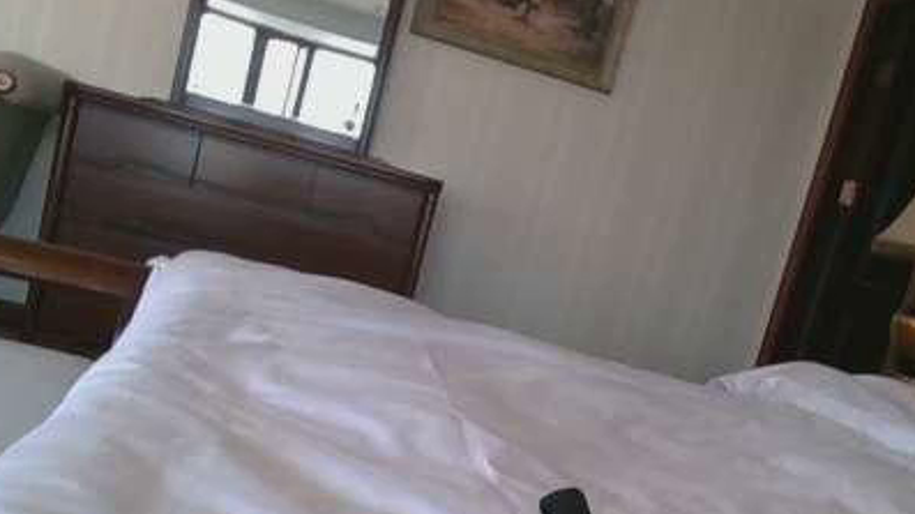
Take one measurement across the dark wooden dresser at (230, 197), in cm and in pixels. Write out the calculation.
Physical span ≈ 112.3 cm
Edges: (56, 161), (424, 238)
Span in the image = √((424 − 56)² + (238 − 161)²) = 376 px
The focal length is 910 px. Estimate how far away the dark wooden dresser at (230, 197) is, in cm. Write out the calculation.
Distance from the camera = focal length × physical span ÷ span in the image = 910 × 112.3 ÷ 376 = 271.8 cm
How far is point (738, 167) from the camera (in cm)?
370.8
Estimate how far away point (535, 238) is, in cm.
356.9
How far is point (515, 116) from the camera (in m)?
3.457
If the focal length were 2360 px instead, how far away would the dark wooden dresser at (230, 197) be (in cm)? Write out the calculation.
Distance from the camera = focal length × physical span ÷ span in the image = 2360 × 112.3 ÷ 376 = 704.9 cm
